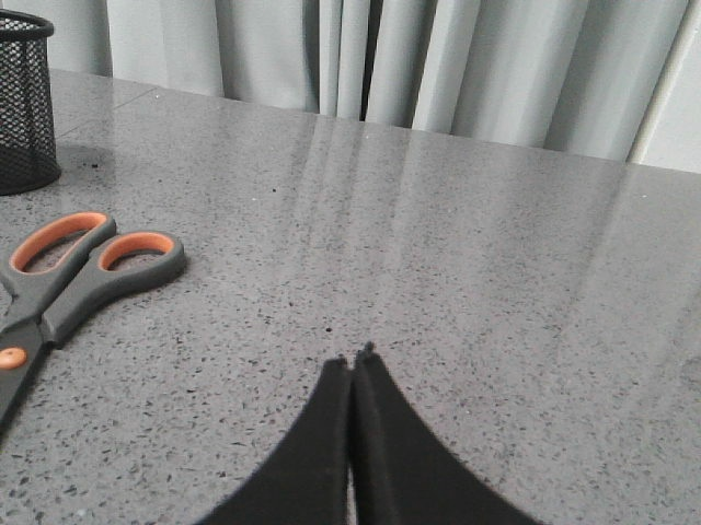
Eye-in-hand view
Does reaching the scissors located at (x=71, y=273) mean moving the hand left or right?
left

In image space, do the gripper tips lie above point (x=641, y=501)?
yes

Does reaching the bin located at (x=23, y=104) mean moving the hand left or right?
left

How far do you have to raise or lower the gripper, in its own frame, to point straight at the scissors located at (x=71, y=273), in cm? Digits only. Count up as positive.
-2.9

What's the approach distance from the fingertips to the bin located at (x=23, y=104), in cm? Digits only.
24.2

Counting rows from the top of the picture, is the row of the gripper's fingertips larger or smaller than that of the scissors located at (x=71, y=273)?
larger

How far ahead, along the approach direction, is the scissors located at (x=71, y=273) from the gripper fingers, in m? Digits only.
0.139

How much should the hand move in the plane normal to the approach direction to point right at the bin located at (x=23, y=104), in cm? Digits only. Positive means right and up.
-19.7, 3.9

